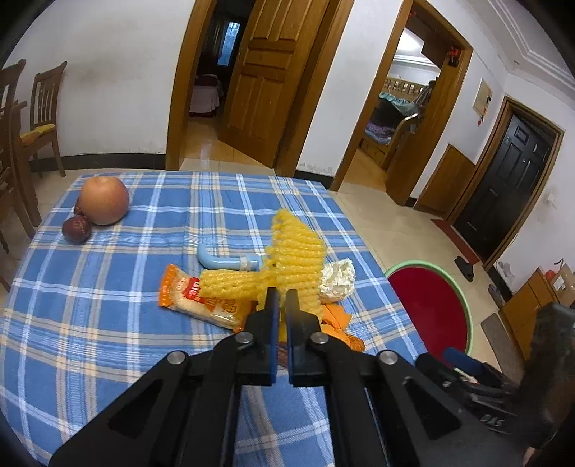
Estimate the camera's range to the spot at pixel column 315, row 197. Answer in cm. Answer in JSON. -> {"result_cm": 43.3}
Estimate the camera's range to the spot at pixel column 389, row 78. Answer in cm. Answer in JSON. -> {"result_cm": 316.4}
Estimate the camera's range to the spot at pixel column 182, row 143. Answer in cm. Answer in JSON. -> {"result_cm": 139.9}
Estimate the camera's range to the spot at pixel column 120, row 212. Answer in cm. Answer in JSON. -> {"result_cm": 23.7}
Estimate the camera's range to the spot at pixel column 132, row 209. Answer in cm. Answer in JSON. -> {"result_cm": 27.0}
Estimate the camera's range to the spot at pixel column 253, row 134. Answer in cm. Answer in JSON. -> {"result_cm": 182.0}
